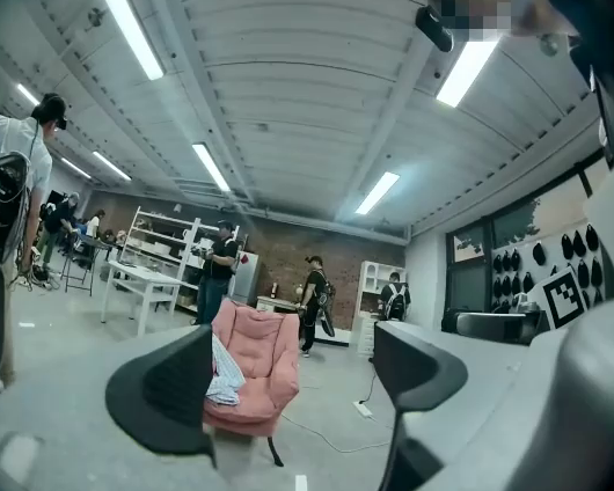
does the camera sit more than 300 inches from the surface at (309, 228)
No.
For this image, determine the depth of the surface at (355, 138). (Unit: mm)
Roughly 1851 millimeters.
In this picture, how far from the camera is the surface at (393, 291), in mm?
About 2996 millimeters.
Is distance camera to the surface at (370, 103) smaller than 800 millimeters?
No.
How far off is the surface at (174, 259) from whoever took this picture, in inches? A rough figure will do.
That's 121 inches.
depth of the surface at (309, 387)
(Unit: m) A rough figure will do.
1.67 meters.
